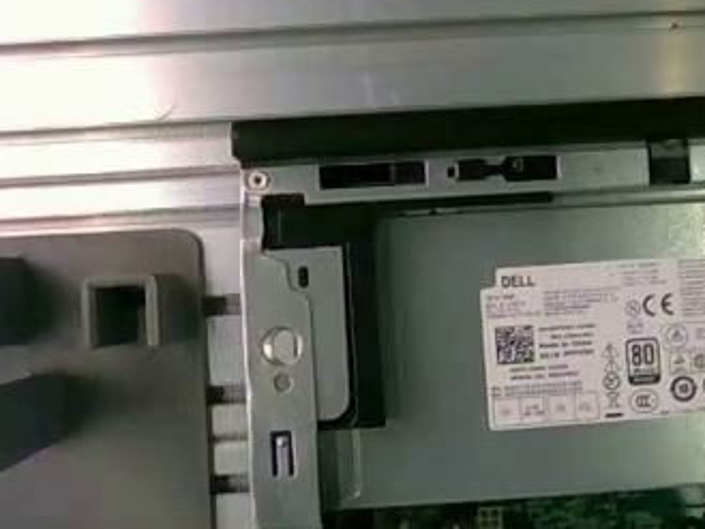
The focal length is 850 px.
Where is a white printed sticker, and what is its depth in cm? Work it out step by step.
Position in the image: (622, 339)
Endpoints: (621, 262), (632, 418)
Size in pixels = √((632 − 621)² + (418 − 262)²) = 156 px
Actual size ≈ 4.1 cm
Depth = focal length × actual size ÷ size in pixels = 850 × 4.1 ÷ 156 = 22.3 cm
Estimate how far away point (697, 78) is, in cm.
38.7
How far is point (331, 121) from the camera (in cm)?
21.2
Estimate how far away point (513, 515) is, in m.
0.361
